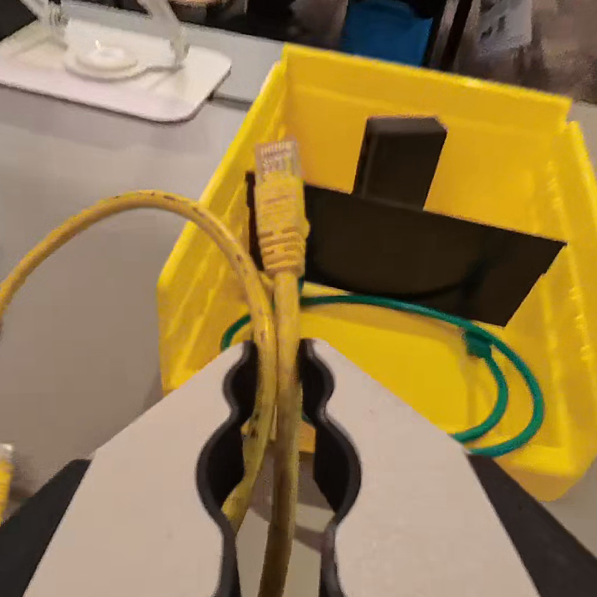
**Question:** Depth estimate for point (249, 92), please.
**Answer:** about 64.7 cm

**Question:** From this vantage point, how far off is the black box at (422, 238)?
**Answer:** about 37.7 cm

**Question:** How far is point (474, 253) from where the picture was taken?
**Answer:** about 37.6 cm

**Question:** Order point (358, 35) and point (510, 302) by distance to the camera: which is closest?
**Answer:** point (510, 302)

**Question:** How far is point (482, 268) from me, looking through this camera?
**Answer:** about 38.2 cm

